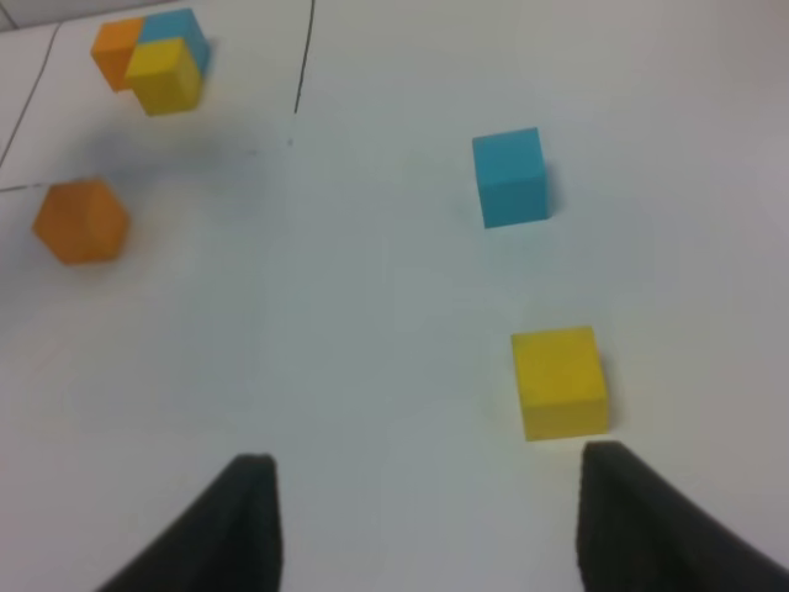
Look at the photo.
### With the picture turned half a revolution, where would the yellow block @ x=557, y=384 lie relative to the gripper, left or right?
Left.

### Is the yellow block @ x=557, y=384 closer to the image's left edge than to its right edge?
No.

